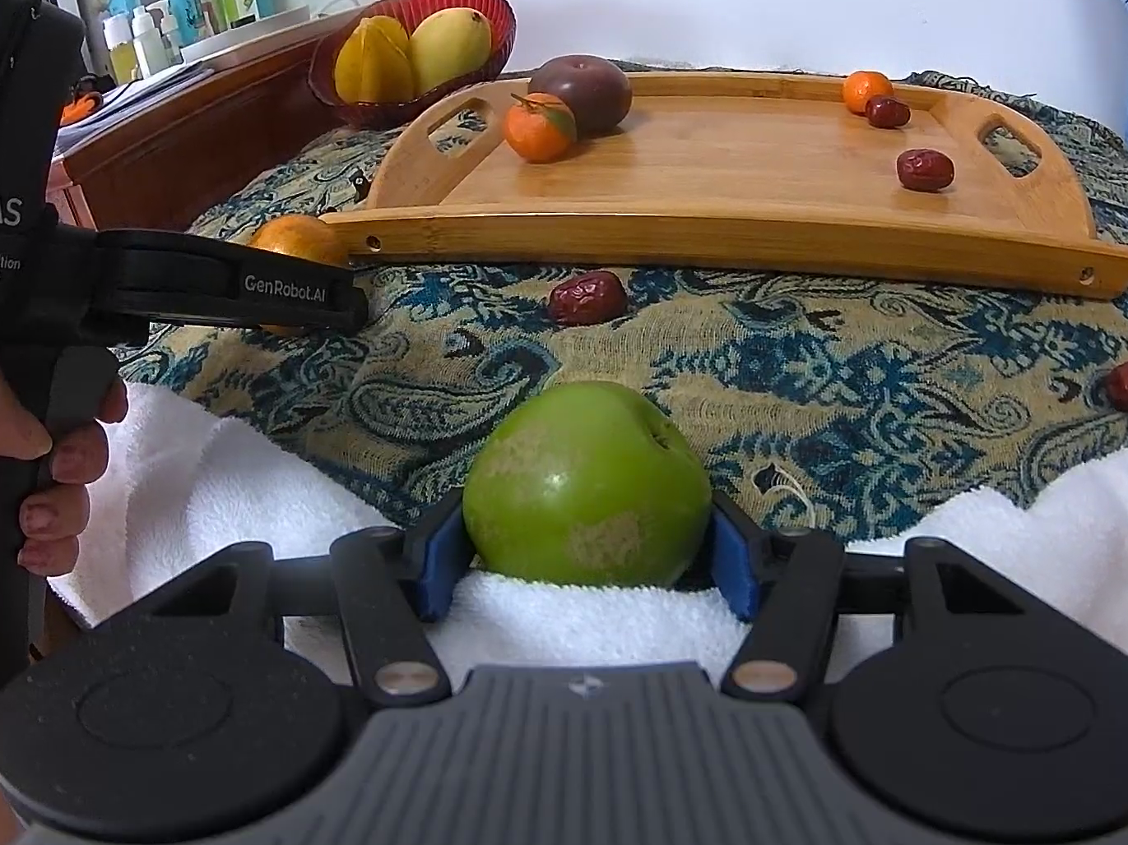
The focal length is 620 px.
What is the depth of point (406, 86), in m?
0.51
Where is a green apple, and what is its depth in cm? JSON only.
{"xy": [588, 485], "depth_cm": 10.7}
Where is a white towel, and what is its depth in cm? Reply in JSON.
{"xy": [1049, 530], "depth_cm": 11.1}
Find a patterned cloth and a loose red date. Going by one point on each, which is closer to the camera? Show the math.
Patterned cloth: at (843, 366), depth: about 19.5 cm
Loose red date: at (586, 297), depth: about 22.0 cm
Depths: 19.5 < 22.0
Closer: patterned cloth
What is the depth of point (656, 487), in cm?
11.0
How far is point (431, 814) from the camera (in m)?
0.04
